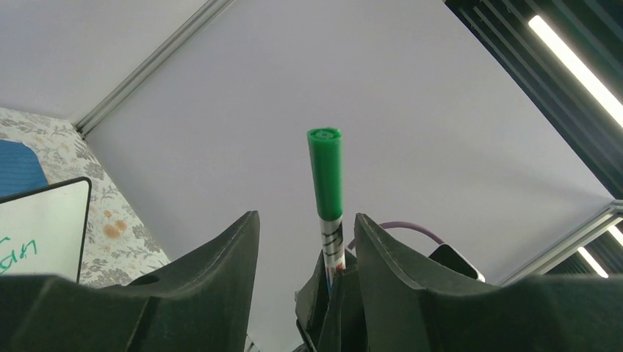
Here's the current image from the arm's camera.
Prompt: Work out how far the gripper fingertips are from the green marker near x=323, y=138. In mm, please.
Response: 54 mm

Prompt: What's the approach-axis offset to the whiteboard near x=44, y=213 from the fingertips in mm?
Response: 137 mm

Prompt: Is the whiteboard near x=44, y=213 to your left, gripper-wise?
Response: yes

